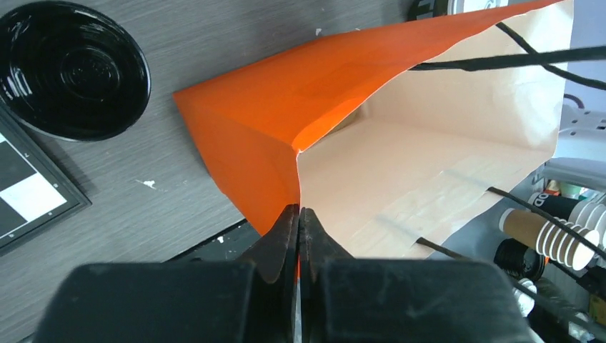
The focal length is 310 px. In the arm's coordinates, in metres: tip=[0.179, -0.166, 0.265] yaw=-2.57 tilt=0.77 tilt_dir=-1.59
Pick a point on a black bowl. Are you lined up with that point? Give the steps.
Black bowl: at (76, 86)
Going straight down, the gripper lands at: (199, 140)
Offset right in the picture ~ -0.108 m
Offset up in the picture ~ 0.061 m
Picture right, in the arm's axes = (cos(yaw), sin(yaw)) = (cos(-2.57), sin(-2.57)) = (-0.841, -0.541)
Picture up, in the arm's axes = (-sin(yaw), cos(yaw)) = (0.541, -0.841)
Move = offset right * picture right + offset up * picture up = -0.108 * (-0.841, -0.541) + 0.061 * (0.541, -0.841) = (0.124, 0.007) m
New position = tip + move = (0.179, -0.166) + (0.124, 0.007) = (0.303, -0.159) m
Distance to move = sqrt(0.124**2 + 0.007**2) = 0.124 m
Lined up (within 0.02 m)? 0.124 >= 0.02, so no
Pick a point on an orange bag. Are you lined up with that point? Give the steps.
Orange bag: at (446, 133)
Going straight down, the gripper lands at: (199, 140)
Offset right in the picture ~ 0.236 m
Offset up in the picture ~ 0.011 m
Picture right, in the arm's axes = (cos(yaw), sin(yaw)) = (cos(-2.57), sin(-2.57)) = (-0.841, -0.541)
Picture up, in the arm's axes = (-sin(yaw), cos(yaw)) = (0.541, -0.841)
Move = offset right * picture right + offset up * picture up = 0.236 * (-0.841, -0.541) + 0.011 * (0.541, -0.841) = (-0.193, -0.137) m
New position = tip + move = (0.179, -0.166) + (-0.193, -0.137) = (-0.014, -0.303) m
Distance to move = sqrt((-0.193)**2 + (-0.137)**2) = 0.237 m
Lined up (within 0.02 m)? 0.237 >= 0.02, so no
